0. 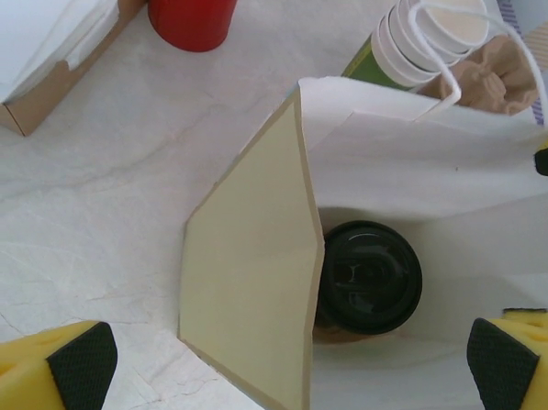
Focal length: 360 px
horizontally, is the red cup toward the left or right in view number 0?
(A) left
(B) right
A
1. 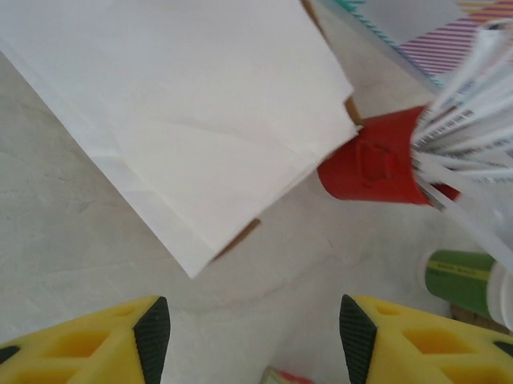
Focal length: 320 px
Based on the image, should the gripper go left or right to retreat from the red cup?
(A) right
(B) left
B
